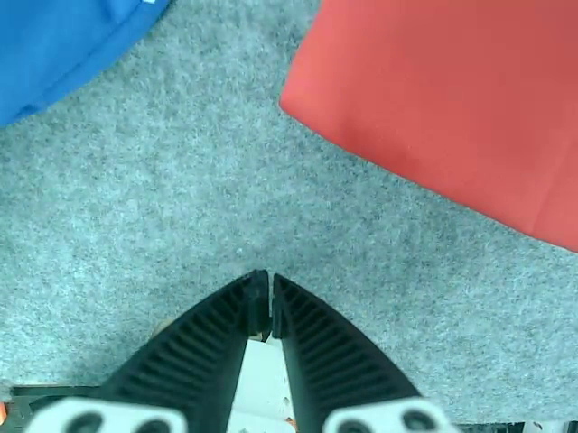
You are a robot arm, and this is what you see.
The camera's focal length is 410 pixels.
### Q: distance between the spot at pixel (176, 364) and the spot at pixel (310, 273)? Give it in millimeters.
141 millimeters

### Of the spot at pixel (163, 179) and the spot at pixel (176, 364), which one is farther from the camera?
The spot at pixel (163, 179)

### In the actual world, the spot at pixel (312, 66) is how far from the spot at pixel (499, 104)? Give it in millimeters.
75 millimeters

